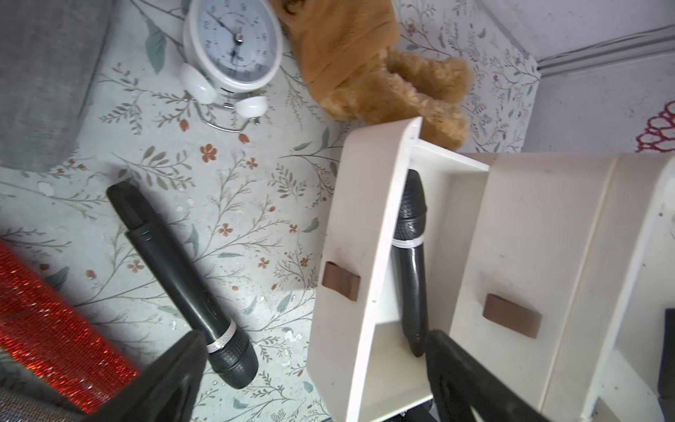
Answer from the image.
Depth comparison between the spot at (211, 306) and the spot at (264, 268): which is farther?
spot at (264, 268)
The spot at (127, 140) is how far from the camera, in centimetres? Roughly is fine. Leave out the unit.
21
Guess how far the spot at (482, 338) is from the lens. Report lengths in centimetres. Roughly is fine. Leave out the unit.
22
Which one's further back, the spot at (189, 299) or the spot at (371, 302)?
spot at (189, 299)
